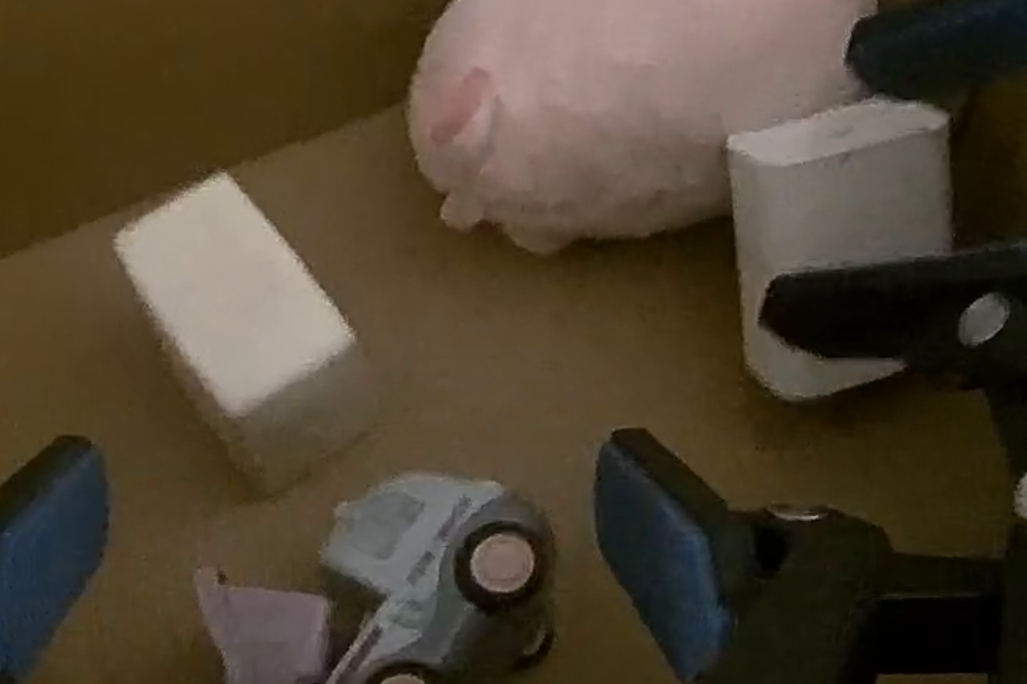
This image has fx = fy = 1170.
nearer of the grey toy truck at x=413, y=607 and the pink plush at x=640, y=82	The grey toy truck
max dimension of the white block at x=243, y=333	6.4 cm
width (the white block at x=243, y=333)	3.3 cm
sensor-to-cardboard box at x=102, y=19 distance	24.8 cm
